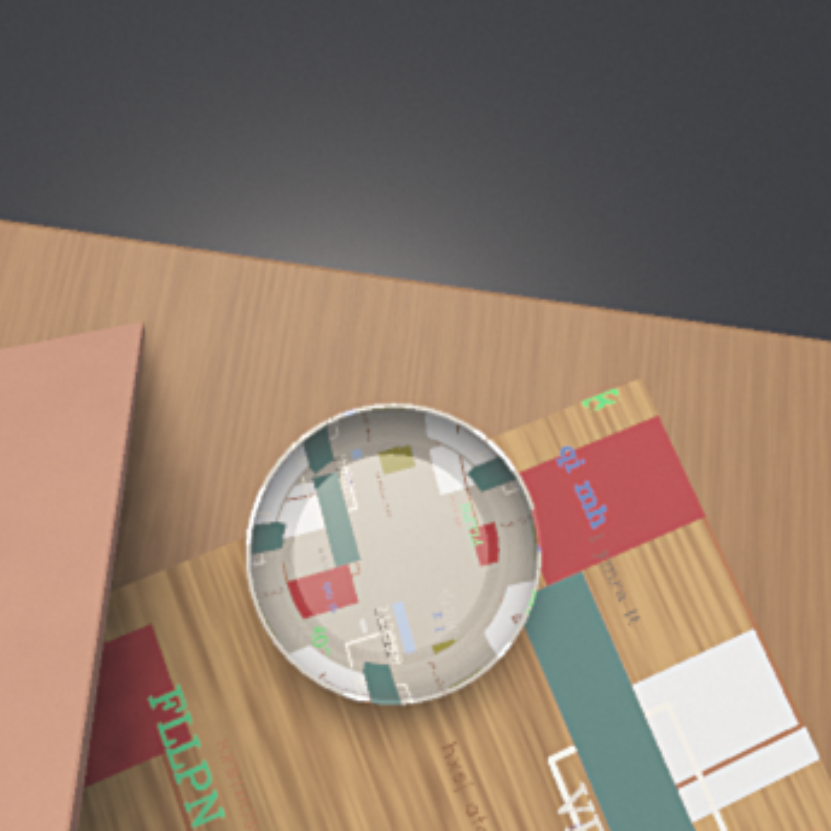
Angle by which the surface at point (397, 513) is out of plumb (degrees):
90
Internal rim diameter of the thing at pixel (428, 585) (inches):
3.7
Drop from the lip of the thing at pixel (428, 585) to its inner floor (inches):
0.9
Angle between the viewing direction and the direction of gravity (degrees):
12
